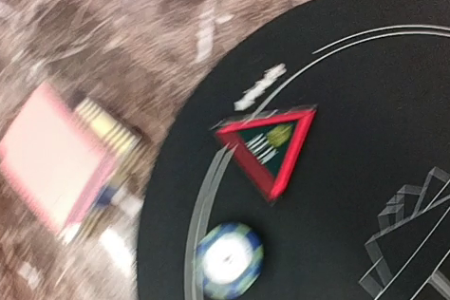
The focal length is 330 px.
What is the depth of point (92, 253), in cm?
22.4
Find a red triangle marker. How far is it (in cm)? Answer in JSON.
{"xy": [266, 141], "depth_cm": 21.9}
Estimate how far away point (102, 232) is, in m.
0.225
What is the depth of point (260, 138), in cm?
21.9
